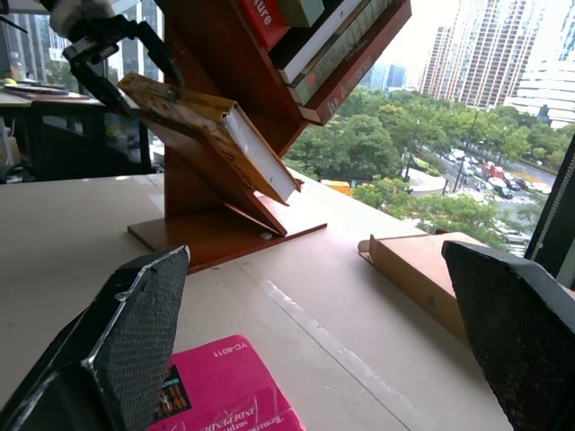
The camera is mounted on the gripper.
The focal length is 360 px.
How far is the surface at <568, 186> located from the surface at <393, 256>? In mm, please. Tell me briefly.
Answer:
The surface at <568, 186> and the surface at <393, 256> are 345 mm apart.
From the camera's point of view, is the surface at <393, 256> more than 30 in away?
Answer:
no
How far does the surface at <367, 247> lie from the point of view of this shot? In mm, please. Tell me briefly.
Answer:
Seen from the camera, the surface at <367, 247> lies at a depth of 538 mm.
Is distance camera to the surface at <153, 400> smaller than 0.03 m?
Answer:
no
